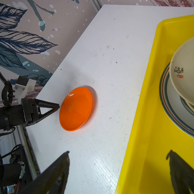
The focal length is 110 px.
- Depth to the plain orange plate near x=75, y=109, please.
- 17.0 inches
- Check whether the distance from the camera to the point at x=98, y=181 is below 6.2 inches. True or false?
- false
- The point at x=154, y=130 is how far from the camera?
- 9.4 inches
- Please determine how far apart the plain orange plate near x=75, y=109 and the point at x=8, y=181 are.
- 11.6 inches
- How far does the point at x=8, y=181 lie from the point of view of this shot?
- 16.7 inches
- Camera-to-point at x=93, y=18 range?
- 26.4 inches
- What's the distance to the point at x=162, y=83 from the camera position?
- 8.7 inches
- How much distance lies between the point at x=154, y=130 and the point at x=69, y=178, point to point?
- 10.9 inches
